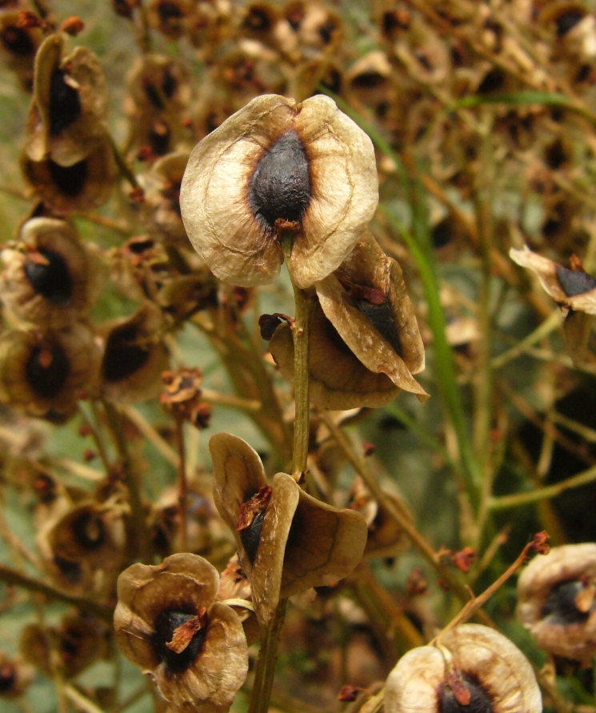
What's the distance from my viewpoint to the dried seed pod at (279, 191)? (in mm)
I'd say 68 millimeters.
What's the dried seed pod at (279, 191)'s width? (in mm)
Somewhere near 13 millimeters.
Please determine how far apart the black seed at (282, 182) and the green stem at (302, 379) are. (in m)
They're about 0.014 meters apart.
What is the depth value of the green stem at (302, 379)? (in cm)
About 6.4 centimeters.
